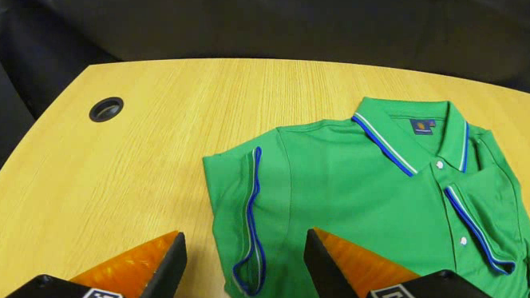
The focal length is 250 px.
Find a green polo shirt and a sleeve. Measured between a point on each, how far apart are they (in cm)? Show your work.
Green polo shirt: at (393, 176), depth ≈ 21.5 cm
Sleeve: at (247, 170), depth ≈ 22.7 cm
Difference across the image ≈ 14.1 cm
Depth difference = 22.7 - 21.5 = 1.2 cm
Total distance = √(difference across the image² + depth difference²) = √(14.1² + 1.2²) = 14.2 cm
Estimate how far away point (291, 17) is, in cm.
31.6
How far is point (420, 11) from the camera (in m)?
0.27
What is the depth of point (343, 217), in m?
0.19
